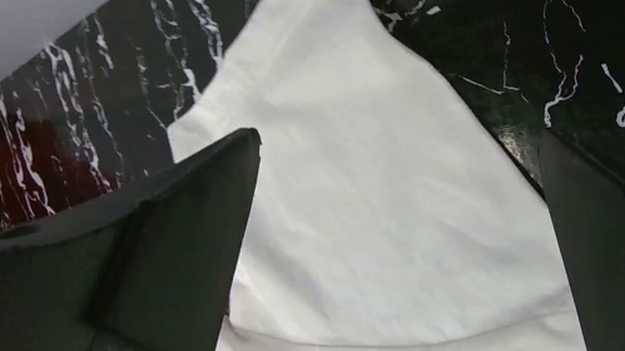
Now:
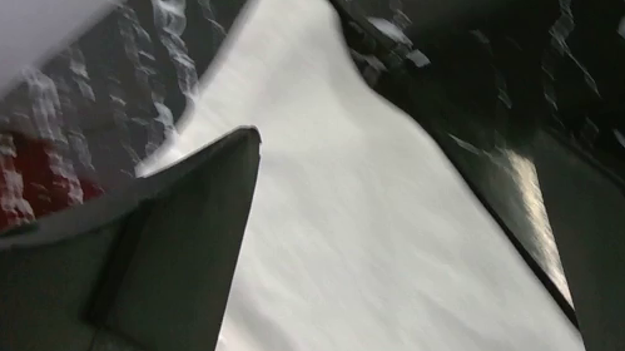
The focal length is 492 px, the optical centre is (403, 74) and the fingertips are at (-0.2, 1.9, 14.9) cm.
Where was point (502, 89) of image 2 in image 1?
[509, 35]
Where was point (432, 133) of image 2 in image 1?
[446, 75]
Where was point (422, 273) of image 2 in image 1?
[436, 200]
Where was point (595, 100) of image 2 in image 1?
[585, 41]
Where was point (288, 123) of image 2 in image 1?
[313, 75]
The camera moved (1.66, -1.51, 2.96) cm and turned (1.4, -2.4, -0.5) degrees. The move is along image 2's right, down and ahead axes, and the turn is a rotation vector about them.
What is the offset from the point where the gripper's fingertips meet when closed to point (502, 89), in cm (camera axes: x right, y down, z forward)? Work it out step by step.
In image 1: (509, 35)
Lens distortion: small
Corrected for the turn = (509, 35) rotated by (-1.4, 2.4, 0.5) degrees = (531, 48)
Disparity in y = 48 − 89 = -41 px
Pixels from centre = 48 − 74 = -26 px
Depth = (focal length × move down − pixels from centre × move ahead) ÷ disparity = (492 × (-1.51) − (-26) × 2.96) ÷ (-41) = (-742.92 − (-76.96)) ÷ (-41) = -665.96 ÷ (-41) = 16.2 cm
Right of the camera = (x − centre x) × depth ÷ focal length = (502 − 403) × 16.2 ÷ 492 = 3.3 cm
Down from the camera = (y − centre y) × depth ÷ focal length = (89 − 74) × 16.2 ÷ 492 = 0.5 cm
From the fingertips = (right, down, depth) − fingertips = (3.3, 0.5, 16.2) − (-0.2, 1.9, 14.9) = (3.5, -1.4, 1.3) cm
Between the fingers? no
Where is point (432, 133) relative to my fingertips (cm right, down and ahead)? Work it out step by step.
In image 1: (446, 75)
Lens distortion: small
Corrected for the turn = (446, 75) rotated by (-1.4, 2.4, 0.5) degrees = (467, 88)
Disparity in y = 88 − 133 = -45 px
Pixels from centre = 88 − 74 = 14 px
Depth = (focal length × move down − pixels from centre × move ahead) ÷ disparity = (492 × (-1.51) − 14 × 2.96) ÷ (-45) = (-742.92 − 41.44) ÷ (-45) = -784.36 ÷ (-45) = 17.4 cm
Right of the camera = (x − centre x) × depth ÷ focal length = (432 − 403) × 17.4 ÷ 492 = 1.0 cm
Down from the camera = (y − centre y) × depth ÷ focal length = (133 − 74) × 17.4 ÷ 492 = 2.1 cm
From the fingertips = (right, down, depth) − fingertips = (1.0, 2.1, 17.4) − (-0.2, 1.9, 14.9) = (1.2, 0.2, 2.5) cm
Between the fingers? no
